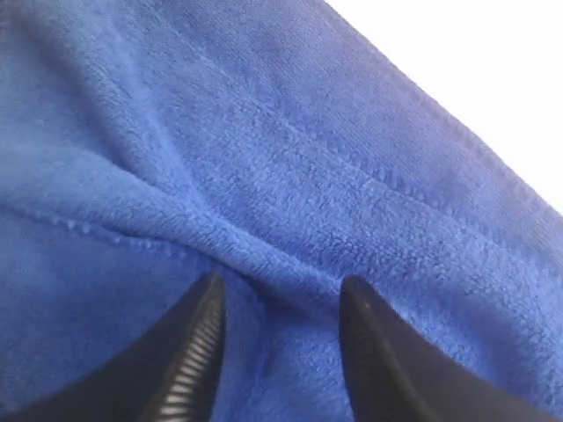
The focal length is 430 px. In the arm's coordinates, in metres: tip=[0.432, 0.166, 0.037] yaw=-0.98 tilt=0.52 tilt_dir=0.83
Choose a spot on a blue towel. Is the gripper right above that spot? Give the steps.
Blue towel: at (237, 138)
Going straight down, the gripper lands at: (281, 303)
Offset right in the image ≈ -0.015 m
Offset up in the image ≈ 0.051 m
Image right, in the arm's axes = (cos(yaw), sin(yaw)) = (cos(-0.98), sin(-0.98)) = (0.557, -0.830)
Image up, in the arm's axes = (-sin(yaw), cos(yaw)) = (0.830, 0.557)
Move = offset right × image right + offset up × image up = -0.015 × (0.557, -0.830) + 0.051 × (0.830, 0.557) = (0.034, 0.041) m
New position = tip + move = (0.432, 0.166) + (0.034, 0.041) = (0.466, 0.207) m
Length of the move = √(0.034² + 0.041²) = 0.053 m
Lined up (within 0.02 m)? 0.053 ≥ 0.02, so no
